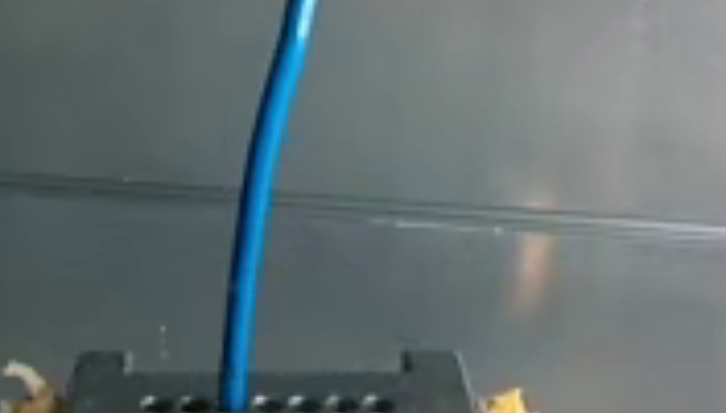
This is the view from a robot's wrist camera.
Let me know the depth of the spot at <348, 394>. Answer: about 5.3 inches
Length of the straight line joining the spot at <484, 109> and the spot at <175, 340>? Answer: about 2.8 inches
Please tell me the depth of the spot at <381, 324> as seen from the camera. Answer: about 8.9 inches
